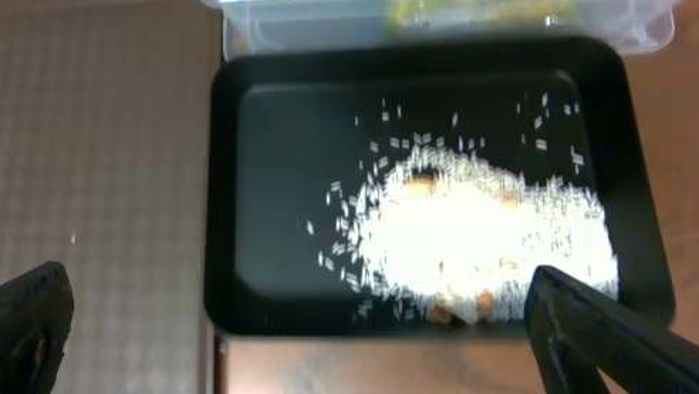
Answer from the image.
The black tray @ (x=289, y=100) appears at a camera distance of 353 mm.
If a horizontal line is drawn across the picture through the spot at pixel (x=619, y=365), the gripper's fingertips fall above it.
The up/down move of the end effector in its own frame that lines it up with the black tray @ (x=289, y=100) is 51 mm down.
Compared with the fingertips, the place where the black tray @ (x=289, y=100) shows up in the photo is higher.
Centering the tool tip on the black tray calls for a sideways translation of 5 mm left.
